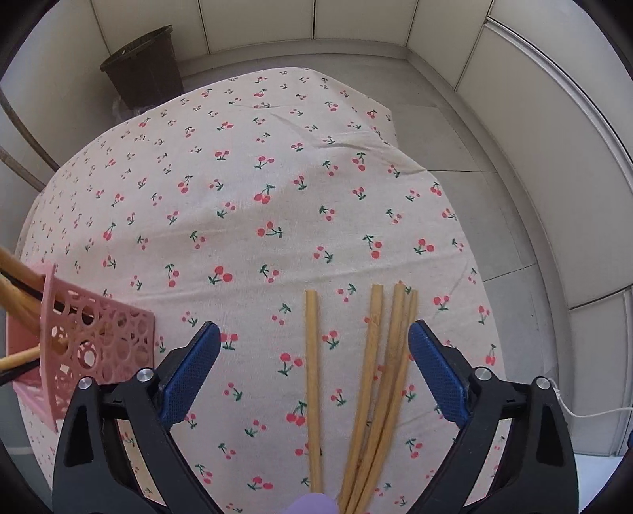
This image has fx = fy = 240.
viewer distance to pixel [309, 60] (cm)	72.2
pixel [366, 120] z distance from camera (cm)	26.5
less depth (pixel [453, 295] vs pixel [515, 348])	pixel [453, 295]
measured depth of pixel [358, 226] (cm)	17.8
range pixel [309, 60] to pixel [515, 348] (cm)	113.8
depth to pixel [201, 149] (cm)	19.4
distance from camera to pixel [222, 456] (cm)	11.6
